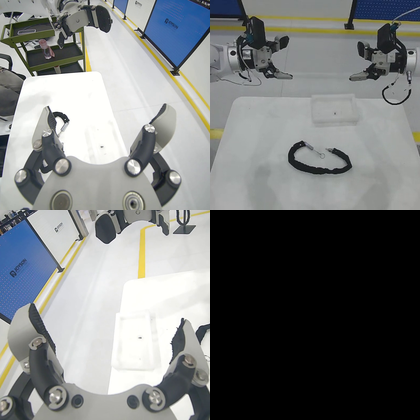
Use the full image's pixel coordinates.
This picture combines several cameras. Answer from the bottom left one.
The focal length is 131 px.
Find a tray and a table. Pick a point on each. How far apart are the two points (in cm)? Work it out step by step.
Tray: at (120, 326), depth ≈ 62.1 cm
Table: at (184, 295), depth ≈ 63.1 cm
Difference across the image ≈ 35.4 cm
Depth difference = 63.1 - 62.1 = 1.0 cm
Total distance = √(difference across the image² + depth difference²) = √(35.4² + 1.0²) = 35.4 cm
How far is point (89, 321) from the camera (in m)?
1.61
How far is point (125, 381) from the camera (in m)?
0.48
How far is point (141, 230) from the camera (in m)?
2.73
